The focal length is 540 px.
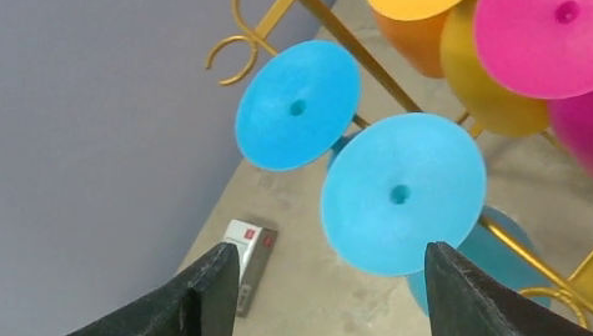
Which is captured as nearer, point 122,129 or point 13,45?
point 13,45

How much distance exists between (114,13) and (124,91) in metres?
0.090

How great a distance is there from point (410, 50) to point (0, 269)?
1.701ft

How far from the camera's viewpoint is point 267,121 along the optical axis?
29.1cm

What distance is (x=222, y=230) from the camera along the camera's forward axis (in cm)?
74.8

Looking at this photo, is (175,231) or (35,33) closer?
(35,33)

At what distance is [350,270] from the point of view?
2.013ft

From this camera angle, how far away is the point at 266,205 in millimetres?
720

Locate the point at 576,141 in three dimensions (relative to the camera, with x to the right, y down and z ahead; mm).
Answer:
(160, -15, 299)

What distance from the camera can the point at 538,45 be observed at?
21.6 centimetres

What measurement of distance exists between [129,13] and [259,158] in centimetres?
42.4

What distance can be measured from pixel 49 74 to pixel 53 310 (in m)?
0.298

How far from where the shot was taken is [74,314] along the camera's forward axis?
71.6 cm

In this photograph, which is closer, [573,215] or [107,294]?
[573,215]

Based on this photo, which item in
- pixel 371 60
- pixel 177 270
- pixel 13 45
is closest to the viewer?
pixel 371 60

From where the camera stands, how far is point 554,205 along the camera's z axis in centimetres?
51.3

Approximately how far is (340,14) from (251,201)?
29.4cm

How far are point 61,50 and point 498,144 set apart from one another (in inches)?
18.72

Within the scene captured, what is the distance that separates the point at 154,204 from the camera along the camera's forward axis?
2.423 feet

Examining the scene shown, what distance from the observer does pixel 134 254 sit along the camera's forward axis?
74.5 cm

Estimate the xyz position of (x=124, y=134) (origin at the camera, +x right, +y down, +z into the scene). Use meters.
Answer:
(-0.208, -0.040, 0.678)

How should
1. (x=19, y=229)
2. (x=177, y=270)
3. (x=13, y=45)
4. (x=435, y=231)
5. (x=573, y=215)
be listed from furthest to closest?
(x=177, y=270) > (x=19, y=229) > (x=13, y=45) > (x=573, y=215) > (x=435, y=231)

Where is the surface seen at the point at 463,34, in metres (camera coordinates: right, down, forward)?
(0.098, -0.078, 0.314)
